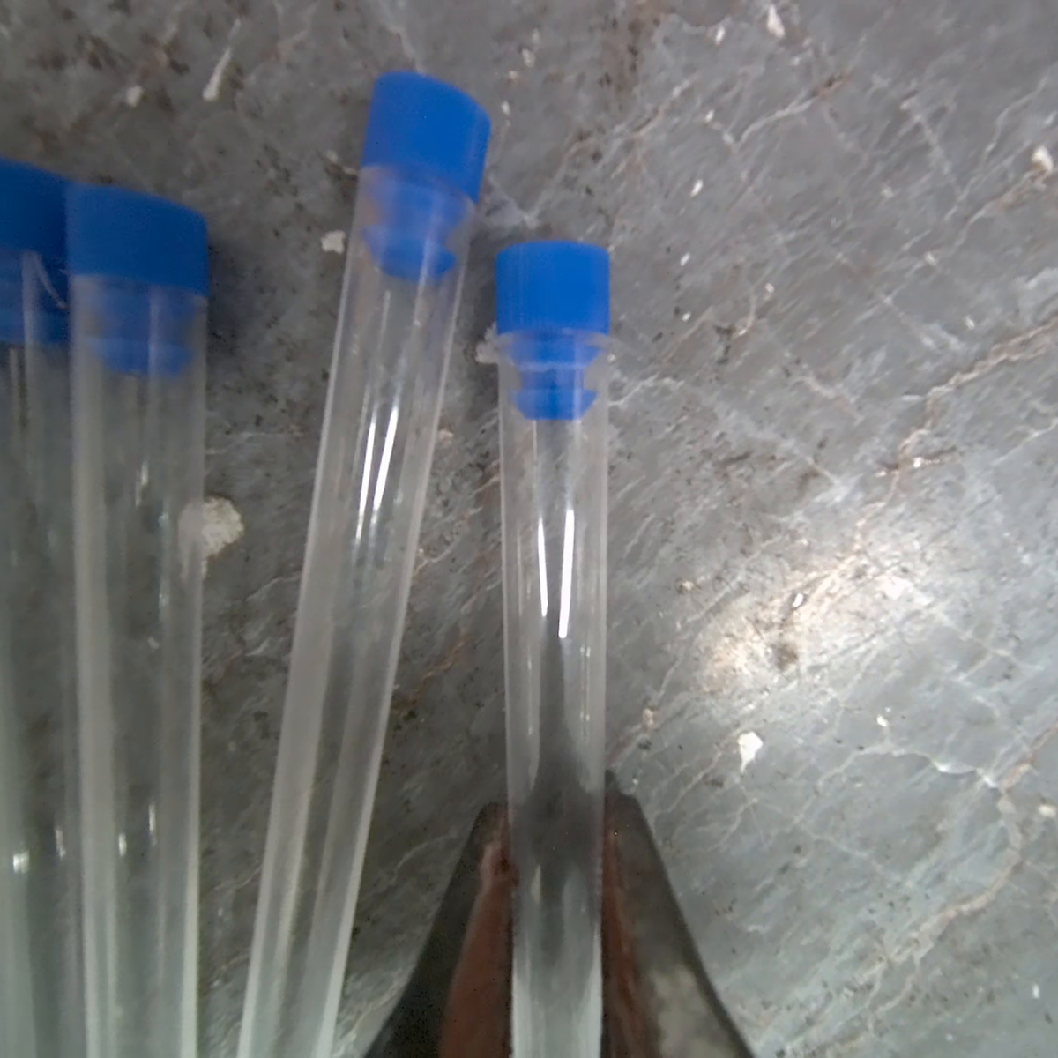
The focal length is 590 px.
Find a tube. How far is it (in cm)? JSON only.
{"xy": [352, 692], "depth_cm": 9.1}
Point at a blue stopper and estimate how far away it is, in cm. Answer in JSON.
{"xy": [134, 236], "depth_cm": 7.4}
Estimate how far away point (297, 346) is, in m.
0.088
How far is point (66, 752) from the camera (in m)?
0.091
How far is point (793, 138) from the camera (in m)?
0.086
